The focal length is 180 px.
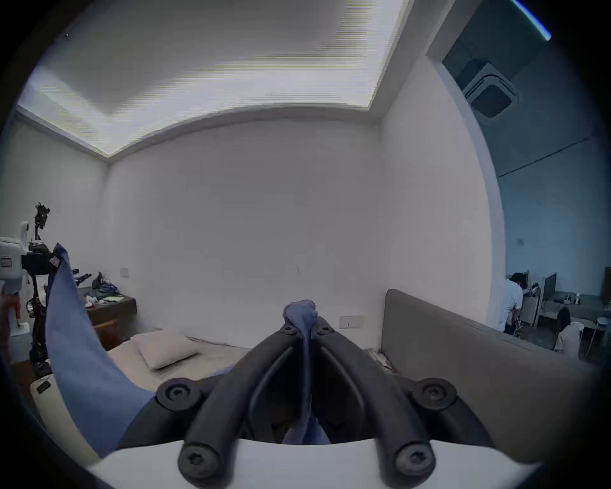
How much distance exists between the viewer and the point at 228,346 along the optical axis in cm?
117.4

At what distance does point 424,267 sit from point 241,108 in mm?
1677

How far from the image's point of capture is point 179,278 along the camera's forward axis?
1221 mm

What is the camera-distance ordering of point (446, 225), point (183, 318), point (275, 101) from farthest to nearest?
point (183, 318) > point (275, 101) > point (446, 225)

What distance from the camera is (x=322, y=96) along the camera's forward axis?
1056mm

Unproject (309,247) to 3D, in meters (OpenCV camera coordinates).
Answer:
(0.026, 0.015, 1.224)

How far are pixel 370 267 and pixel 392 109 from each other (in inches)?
47.74

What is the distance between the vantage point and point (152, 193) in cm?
125.0

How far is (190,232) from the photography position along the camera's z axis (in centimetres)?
123.4

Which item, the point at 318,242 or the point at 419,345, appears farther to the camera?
the point at 318,242

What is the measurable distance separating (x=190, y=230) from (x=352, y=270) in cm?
125.7

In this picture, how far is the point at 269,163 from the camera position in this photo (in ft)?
4.092

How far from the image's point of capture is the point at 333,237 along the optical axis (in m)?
1.224

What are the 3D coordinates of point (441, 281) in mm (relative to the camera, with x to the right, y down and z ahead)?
(661, 176, 711)

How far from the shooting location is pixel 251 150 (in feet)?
4.105

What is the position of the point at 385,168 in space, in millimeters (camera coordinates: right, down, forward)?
(641, -606, 1272)

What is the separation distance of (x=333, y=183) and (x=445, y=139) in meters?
0.797

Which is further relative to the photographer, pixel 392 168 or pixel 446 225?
pixel 392 168

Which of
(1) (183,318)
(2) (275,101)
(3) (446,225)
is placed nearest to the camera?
(3) (446,225)

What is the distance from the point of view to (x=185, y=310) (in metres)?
1.211

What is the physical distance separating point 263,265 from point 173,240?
80.8cm

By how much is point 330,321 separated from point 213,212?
1.175 meters

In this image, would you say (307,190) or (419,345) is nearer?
(419,345)
